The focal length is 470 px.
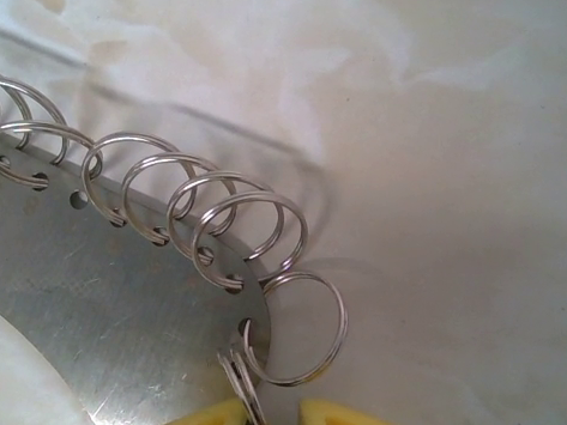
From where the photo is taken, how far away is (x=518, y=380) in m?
0.09

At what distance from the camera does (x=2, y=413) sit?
98 mm

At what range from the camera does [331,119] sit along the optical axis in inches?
4.00

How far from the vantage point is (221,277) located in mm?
98

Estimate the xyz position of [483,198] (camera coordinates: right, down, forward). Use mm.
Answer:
(41, -3, 97)

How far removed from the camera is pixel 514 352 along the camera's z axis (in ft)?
0.30

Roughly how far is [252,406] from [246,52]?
0.244ft

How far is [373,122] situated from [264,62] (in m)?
0.03

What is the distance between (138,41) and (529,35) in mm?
84

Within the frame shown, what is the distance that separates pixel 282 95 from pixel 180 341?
5.7 cm

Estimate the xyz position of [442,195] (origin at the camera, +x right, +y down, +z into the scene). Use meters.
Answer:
(0.033, -0.003, 0.098)

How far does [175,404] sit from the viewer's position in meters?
0.10

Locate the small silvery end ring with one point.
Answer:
(252,400)

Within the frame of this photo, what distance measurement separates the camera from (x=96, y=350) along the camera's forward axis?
0.10 meters

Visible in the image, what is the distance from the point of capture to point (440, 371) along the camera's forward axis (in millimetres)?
93
